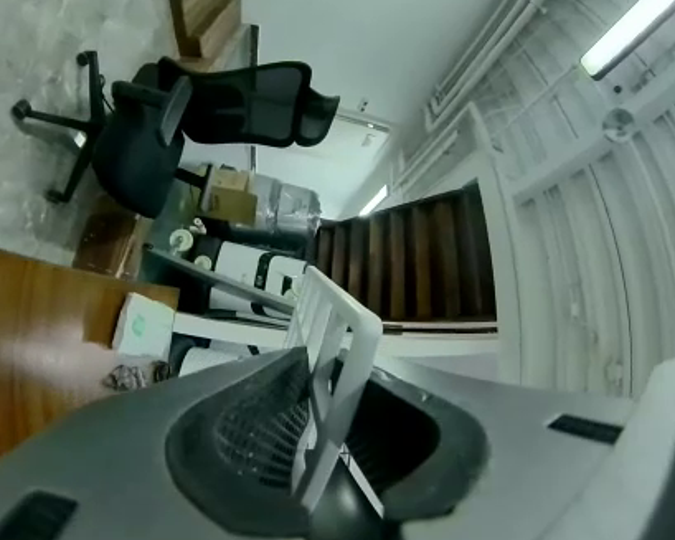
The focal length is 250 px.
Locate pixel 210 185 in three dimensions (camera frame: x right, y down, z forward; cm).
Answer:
(-61.6, -39.8, 106.6)

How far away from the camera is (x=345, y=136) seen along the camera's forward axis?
3.446 m

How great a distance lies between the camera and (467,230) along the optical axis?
2.230 m

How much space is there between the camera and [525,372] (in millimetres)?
1488

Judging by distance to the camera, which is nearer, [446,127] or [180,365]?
[180,365]

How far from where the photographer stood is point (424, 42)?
1.892m

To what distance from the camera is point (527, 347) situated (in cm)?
152.4

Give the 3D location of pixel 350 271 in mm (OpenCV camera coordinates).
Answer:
(161, 22, 3036)

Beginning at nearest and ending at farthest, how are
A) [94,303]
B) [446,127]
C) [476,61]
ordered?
[94,303] < [476,61] < [446,127]

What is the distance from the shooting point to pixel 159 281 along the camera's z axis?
129.6cm

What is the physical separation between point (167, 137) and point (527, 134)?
2.620 meters

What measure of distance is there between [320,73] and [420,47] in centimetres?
116.4

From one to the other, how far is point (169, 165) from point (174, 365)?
1139 millimetres

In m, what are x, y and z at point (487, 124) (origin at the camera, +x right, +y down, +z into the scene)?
(1.577, -1.424, 2.101)

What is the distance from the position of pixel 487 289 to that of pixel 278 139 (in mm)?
2037

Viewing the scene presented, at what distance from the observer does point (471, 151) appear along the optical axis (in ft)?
7.429

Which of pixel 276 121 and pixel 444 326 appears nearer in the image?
pixel 276 121

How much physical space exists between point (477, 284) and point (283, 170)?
379.5 cm

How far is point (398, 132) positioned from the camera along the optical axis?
10.798 feet

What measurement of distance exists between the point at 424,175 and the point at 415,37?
166.2 cm

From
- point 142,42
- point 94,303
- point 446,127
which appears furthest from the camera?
point 446,127

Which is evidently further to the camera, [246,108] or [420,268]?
[420,268]

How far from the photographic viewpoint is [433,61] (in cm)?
212.4
